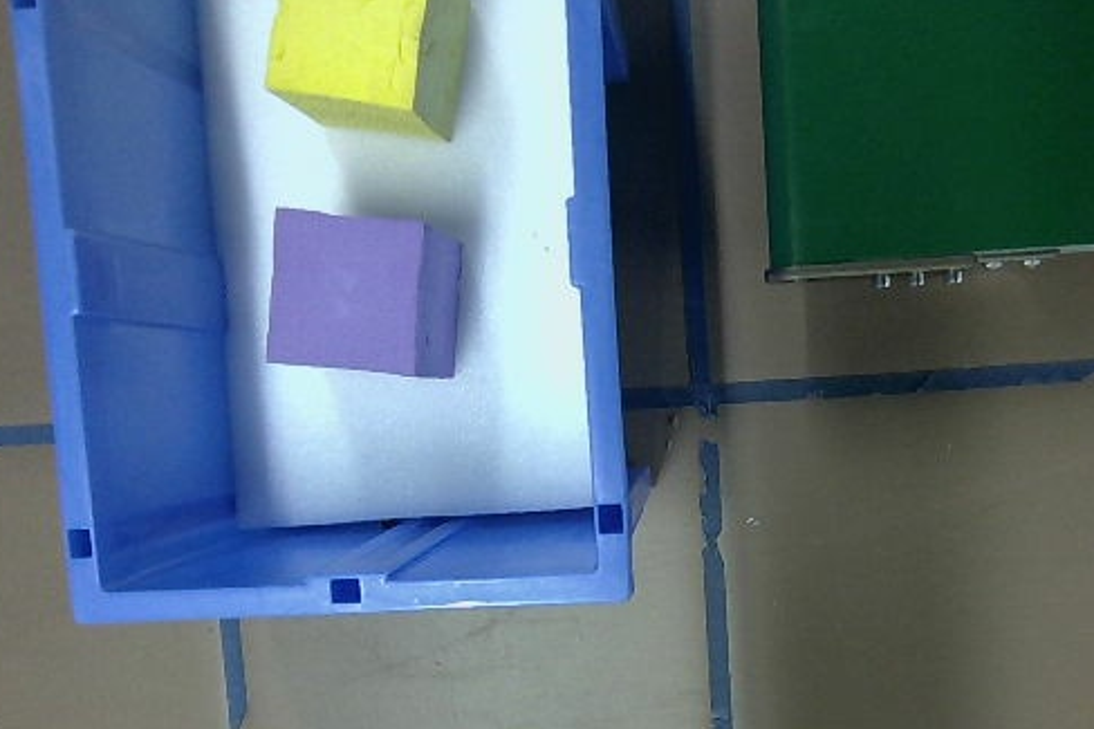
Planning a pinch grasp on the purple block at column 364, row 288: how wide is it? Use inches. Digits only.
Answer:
3.1
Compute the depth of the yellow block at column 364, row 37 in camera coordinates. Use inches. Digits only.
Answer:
15.5
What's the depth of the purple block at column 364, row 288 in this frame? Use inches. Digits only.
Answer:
16.0
